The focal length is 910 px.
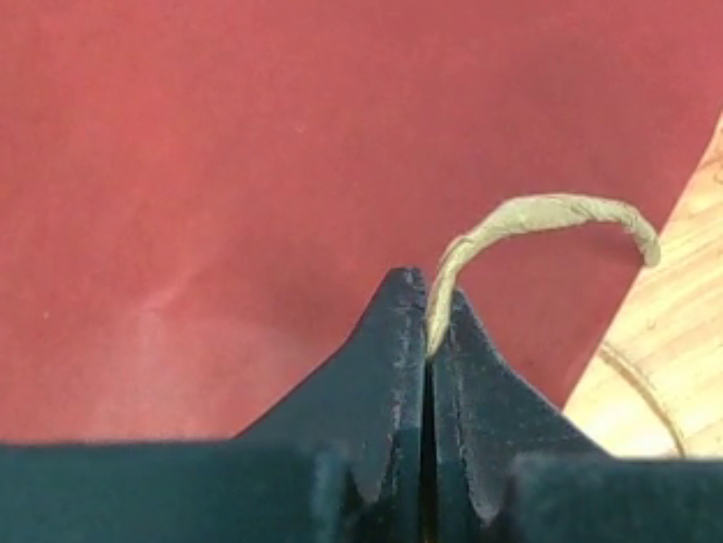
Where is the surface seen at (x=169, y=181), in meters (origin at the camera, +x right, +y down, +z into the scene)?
(-0.078, -0.037, 0.373)

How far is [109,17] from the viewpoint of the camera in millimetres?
380

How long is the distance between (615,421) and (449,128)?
0.138m

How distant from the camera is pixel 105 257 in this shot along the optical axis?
1.211 feet

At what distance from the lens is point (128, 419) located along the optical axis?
0.358 meters

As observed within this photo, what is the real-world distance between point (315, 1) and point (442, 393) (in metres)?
0.313

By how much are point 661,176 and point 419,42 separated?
0.118m

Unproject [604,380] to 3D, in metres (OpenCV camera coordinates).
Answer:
(0.099, 0.044, 0.366)

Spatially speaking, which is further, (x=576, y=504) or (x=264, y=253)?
(x=264, y=253)

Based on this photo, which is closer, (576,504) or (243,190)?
(576,504)

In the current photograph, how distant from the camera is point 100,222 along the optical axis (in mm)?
370

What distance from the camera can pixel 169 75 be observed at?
377mm

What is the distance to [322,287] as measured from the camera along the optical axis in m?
0.366

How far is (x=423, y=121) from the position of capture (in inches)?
14.69

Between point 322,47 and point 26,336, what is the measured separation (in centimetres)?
16.6

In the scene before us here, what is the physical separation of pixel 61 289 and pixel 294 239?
0.307ft

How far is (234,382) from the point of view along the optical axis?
1.191 ft

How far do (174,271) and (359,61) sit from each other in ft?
0.378

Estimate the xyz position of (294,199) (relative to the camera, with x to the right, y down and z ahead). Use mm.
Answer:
(-27, -30, 371)

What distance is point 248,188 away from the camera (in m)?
0.372

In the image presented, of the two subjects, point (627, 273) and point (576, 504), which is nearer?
point (576, 504)
